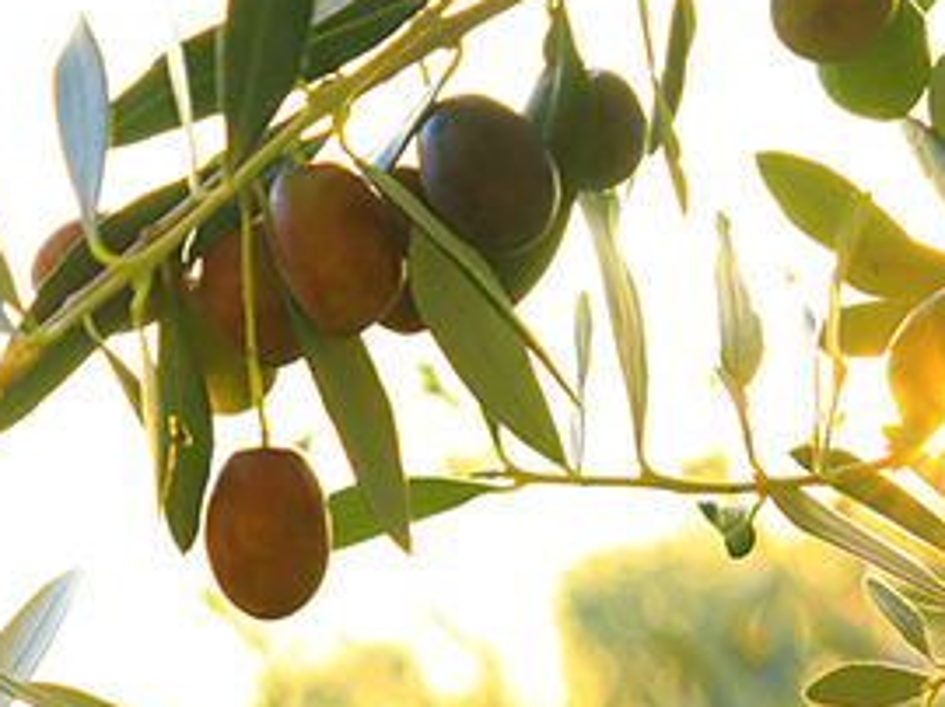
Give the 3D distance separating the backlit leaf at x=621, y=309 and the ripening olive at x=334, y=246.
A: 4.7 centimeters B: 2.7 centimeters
A
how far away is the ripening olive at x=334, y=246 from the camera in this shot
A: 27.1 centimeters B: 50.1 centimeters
A
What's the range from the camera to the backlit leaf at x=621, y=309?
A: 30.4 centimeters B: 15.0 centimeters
A
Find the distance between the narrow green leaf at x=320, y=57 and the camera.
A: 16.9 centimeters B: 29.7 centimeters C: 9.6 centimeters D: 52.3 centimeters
B
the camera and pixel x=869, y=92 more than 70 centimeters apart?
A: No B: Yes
A
